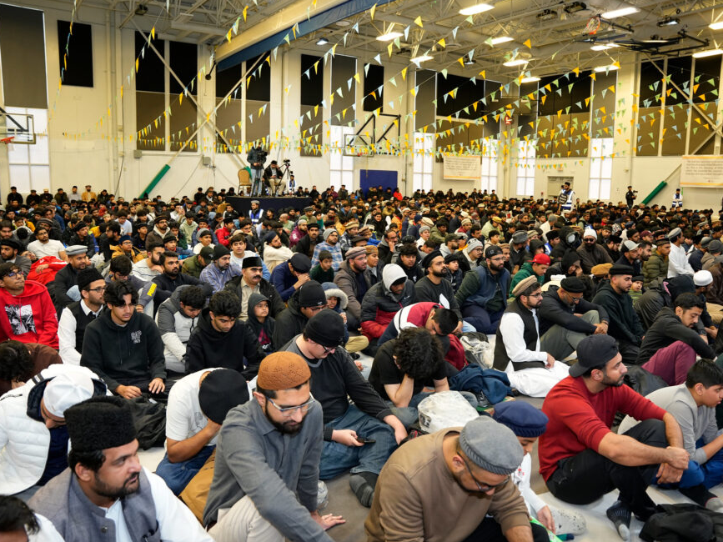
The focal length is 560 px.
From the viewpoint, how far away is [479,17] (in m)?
17.6

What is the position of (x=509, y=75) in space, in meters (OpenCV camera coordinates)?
(6.99, -9.25, 26.35)

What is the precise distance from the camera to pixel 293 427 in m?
2.28

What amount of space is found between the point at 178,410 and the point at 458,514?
144cm

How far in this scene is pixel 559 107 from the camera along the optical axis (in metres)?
24.9

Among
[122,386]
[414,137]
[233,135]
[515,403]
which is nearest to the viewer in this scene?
[515,403]

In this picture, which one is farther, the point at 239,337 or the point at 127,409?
the point at 239,337

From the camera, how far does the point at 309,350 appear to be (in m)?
3.26

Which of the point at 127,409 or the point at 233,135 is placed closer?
the point at 127,409

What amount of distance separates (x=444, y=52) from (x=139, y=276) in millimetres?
19894

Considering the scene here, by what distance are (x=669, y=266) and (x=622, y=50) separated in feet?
50.1

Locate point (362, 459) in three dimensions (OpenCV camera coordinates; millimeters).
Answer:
(7, 1152, 3432)

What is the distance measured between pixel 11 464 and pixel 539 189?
2762cm

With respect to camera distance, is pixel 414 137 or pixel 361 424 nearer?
pixel 361 424

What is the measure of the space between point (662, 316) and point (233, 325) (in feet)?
11.0

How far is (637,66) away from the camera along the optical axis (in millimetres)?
22196

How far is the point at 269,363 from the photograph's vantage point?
88.0 inches

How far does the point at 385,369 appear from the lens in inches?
143

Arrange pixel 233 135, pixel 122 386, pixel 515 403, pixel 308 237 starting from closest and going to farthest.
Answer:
1. pixel 515 403
2. pixel 122 386
3. pixel 308 237
4. pixel 233 135

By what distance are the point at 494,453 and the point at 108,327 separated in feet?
10.2

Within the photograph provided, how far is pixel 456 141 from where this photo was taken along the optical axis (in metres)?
26.3

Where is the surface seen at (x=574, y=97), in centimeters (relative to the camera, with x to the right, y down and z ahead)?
(930, -756, 2423)

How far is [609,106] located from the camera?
23.3 metres
